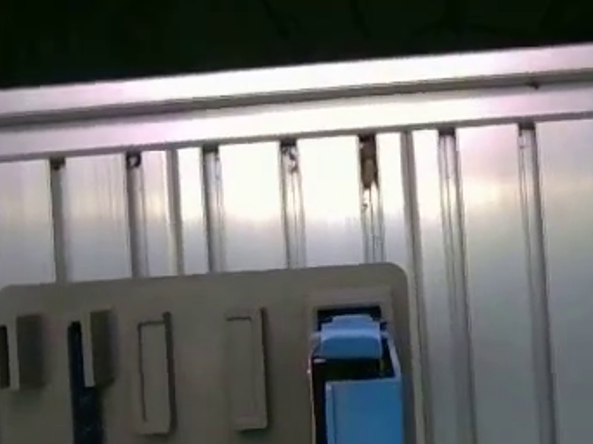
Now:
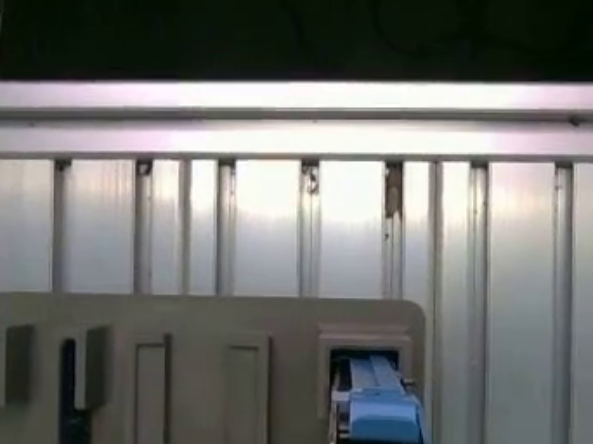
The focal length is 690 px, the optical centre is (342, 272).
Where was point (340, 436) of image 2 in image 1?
[316, 363]
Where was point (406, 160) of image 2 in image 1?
[378, 132]
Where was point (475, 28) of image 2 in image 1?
[455, 17]
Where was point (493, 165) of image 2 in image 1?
[459, 131]
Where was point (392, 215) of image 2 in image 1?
[369, 186]
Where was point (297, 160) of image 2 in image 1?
[275, 141]
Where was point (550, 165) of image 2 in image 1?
[513, 127]
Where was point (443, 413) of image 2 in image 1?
[430, 369]
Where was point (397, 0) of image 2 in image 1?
out of view
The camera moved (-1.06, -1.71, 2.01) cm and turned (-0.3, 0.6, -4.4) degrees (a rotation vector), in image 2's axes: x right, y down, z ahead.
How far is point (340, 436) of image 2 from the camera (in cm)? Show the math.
Match in image 1: (316, 363)
Lens distortion: small
Without the rotation = (316, 363) rotated by (0.3, -0.6, 4.4) degrees = (302, 357)
Disparity in y = 357 - 436 = -79 px
Pixels from centre = 357 - 272 = 85 px
Depth = (focal length * move down - pixels from centre * move ahead) / disparity = (690 * (-1.71) - 85 * 2.01) / (-79) = (-1179.9 - 170.85) / (-79) = -1350.75 / (-79) = 17.1 cm
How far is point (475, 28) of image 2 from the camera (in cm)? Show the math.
Match in image 1: (455, 17)
Lens distortion: small
Without the rotation = (455, 17) rotated by (0.3, -0.6, 4.4) degrees = (467, 23)
Disparity in x = 467 - 475 = -8 px, too small to triangulate
Estimated depth: about 114.0 cm
